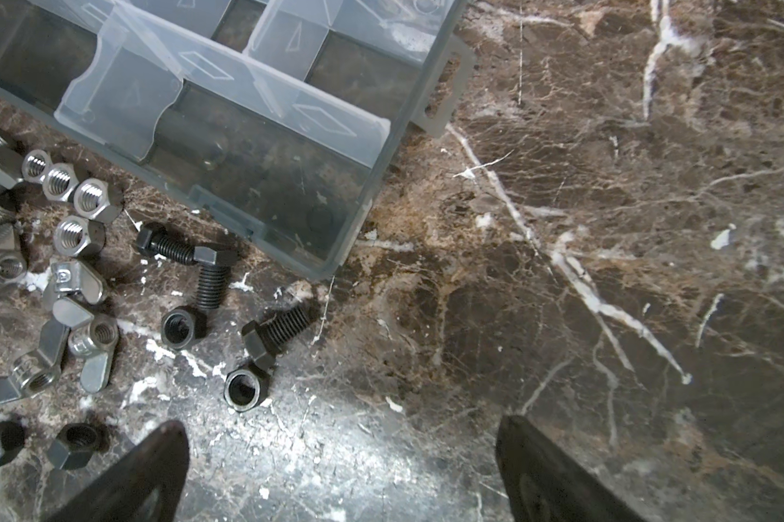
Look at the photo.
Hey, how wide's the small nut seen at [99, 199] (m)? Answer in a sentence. The real width of the small nut seen at [99, 199] is roughly 0.030 meters.
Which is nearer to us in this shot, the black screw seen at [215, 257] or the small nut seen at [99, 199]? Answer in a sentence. The nearer to the camera, of the black screw seen at [215, 257] and the small nut seen at [99, 199], is the black screw.
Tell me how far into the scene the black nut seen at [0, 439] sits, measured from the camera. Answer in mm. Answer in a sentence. The distance between the lens and the black nut seen at [0, 439] is 185 millimeters.
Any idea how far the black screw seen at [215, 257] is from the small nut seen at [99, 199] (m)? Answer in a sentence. The direct distance between the black screw seen at [215, 257] and the small nut seen at [99, 199] works out to 0.101 meters.
